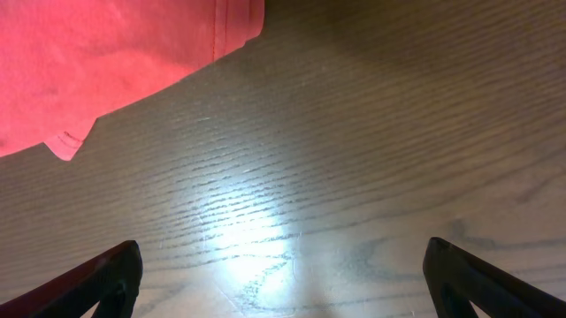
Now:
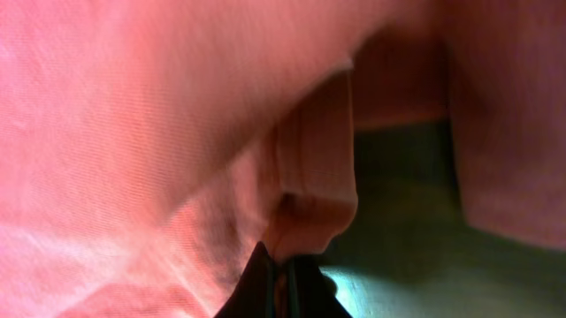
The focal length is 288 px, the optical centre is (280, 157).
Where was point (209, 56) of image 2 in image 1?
out of view
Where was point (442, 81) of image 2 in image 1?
out of view
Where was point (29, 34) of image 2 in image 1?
out of view
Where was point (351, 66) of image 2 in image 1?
out of view
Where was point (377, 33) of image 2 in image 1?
out of view
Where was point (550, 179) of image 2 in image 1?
out of view
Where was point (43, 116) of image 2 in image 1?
out of view
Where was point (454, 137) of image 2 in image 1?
out of view
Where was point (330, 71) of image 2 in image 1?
out of view
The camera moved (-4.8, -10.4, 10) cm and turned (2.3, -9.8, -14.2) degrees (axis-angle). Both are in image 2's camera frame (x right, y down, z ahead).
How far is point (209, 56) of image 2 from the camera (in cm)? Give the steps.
Match in image 1: out of view, so can't triangulate
Depth by eye ~ 9.3 cm
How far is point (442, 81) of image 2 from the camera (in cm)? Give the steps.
Match in image 1: out of view, so can't triangulate
Depth by eye ~ 7.8 cm
